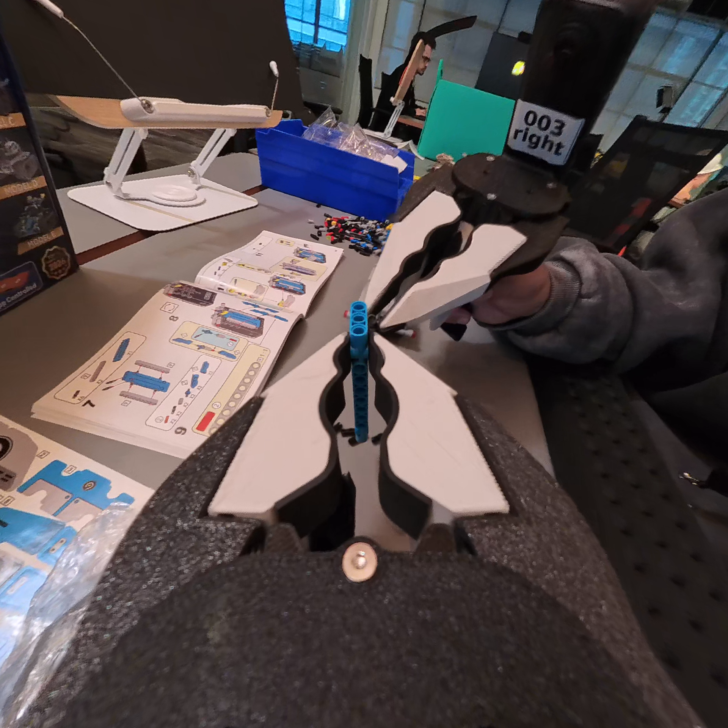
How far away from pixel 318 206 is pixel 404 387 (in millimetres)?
609

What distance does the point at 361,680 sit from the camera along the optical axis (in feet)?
0.130

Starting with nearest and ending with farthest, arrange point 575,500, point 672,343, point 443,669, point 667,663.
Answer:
point 443,669 → point 667,663 → point 575,500 → point 672,343

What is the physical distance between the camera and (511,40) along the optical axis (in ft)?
15.995

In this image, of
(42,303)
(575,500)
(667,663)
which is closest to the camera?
(667,663)

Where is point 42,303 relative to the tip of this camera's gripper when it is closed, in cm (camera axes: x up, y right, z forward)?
(4.0, -28.6, 11.9)

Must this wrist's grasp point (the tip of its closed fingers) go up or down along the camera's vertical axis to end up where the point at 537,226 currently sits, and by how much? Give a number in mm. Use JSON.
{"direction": "up", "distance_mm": 65}

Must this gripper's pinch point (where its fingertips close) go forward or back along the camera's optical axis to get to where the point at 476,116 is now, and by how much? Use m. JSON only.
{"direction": "forward", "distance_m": 1.086}

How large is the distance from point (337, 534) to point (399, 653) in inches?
6.35

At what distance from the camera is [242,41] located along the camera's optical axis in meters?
0.415

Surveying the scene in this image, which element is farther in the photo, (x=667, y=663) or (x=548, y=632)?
(x=667, y=663)

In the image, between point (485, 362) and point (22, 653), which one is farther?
point (485, 362)

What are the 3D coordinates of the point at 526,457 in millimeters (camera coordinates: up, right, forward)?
(-23, 40, 75)

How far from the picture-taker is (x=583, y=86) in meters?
0.151

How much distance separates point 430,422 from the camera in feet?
0.278

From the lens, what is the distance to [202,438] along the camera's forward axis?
21.1 centimetres

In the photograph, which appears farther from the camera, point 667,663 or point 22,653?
point 667,663

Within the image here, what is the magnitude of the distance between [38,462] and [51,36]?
350 mm

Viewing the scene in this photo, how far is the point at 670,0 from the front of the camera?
172.52 inches

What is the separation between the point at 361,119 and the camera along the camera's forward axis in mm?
2927

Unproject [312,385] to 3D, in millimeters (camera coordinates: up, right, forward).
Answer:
(-7, -17, 99)

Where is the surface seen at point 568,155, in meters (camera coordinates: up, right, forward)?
(0.125, 0.122, 0.183)

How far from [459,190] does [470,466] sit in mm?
184

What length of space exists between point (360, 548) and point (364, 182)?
630mm

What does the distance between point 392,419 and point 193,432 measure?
177 millimetres

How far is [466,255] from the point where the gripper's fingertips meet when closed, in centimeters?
7.1

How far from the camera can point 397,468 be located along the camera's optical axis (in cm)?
7.2
